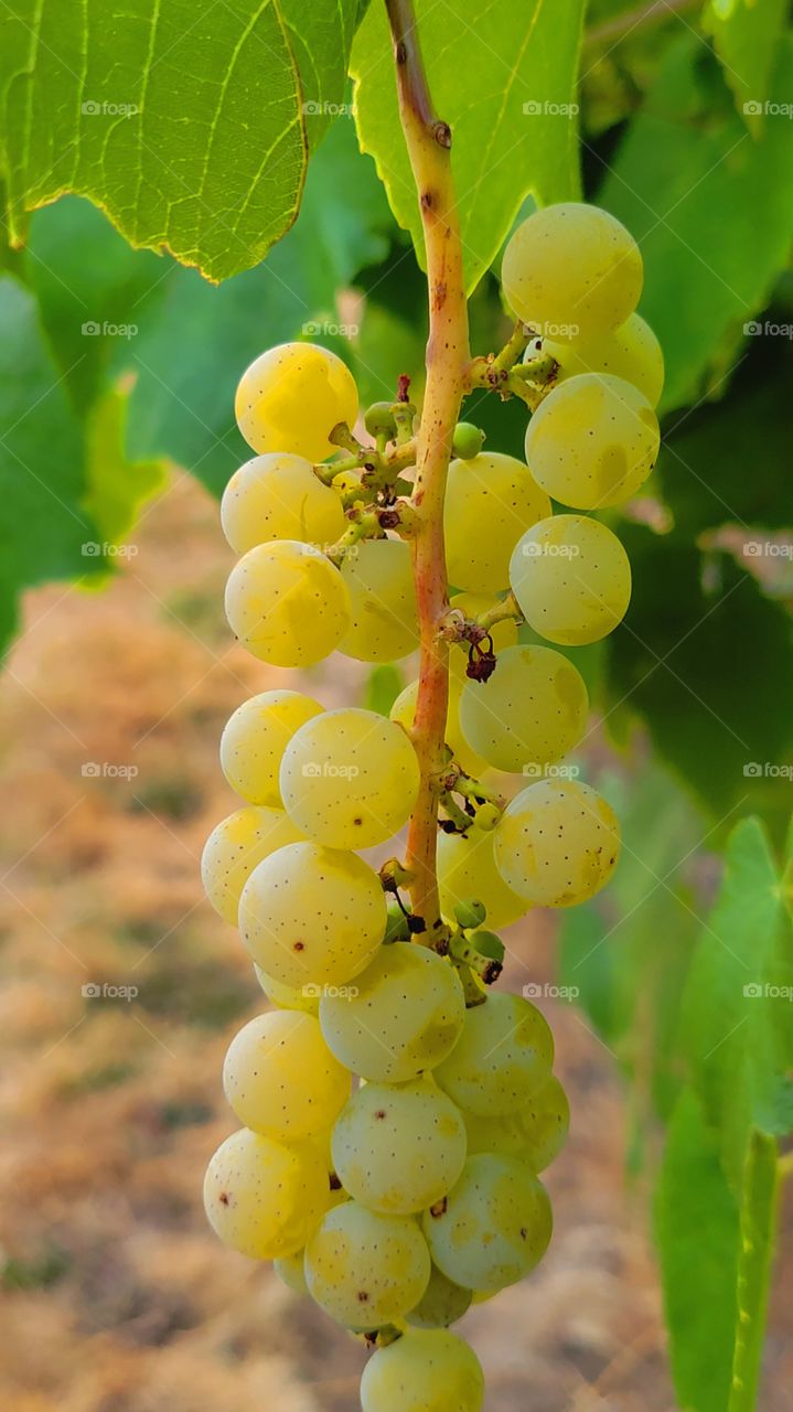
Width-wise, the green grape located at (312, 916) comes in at 14 millimeters.
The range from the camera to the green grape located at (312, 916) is 191 millimeters.
